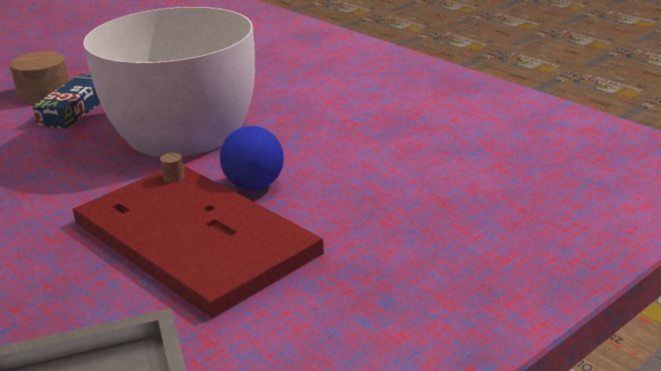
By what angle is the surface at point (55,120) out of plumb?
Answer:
0 deg.
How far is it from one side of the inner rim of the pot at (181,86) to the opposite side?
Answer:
119 mm.
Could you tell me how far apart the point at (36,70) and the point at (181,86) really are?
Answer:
192 mm.
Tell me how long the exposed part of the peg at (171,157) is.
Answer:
15 mm.
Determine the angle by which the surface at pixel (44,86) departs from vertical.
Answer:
0 deg.
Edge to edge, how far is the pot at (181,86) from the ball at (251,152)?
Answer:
34 mm.
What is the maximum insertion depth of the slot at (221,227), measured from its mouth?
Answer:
3 mm.
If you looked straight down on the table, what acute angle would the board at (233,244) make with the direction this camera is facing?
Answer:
43 deg.
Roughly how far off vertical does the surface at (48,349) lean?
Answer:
1 deg.
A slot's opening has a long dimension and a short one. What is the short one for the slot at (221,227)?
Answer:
7 mm.
